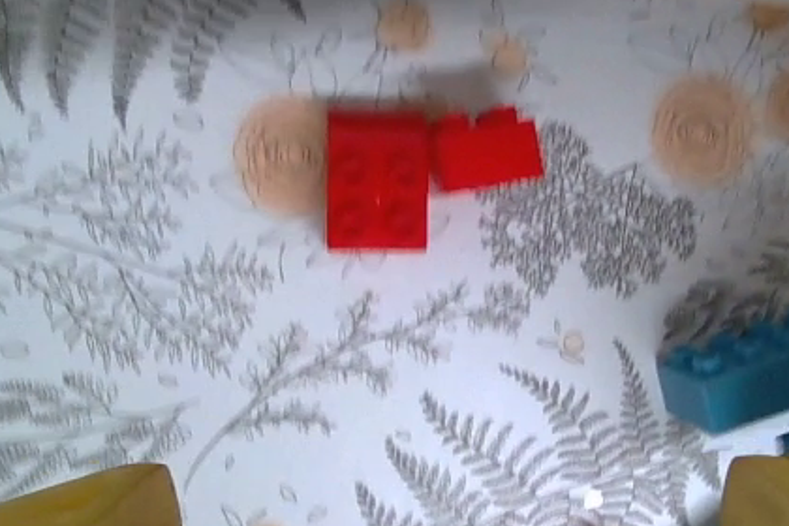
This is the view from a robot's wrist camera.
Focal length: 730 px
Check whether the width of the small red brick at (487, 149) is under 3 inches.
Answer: yes
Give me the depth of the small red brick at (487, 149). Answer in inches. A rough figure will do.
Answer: about 9 inches
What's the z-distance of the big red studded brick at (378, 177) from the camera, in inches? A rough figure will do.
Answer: about 9 inches
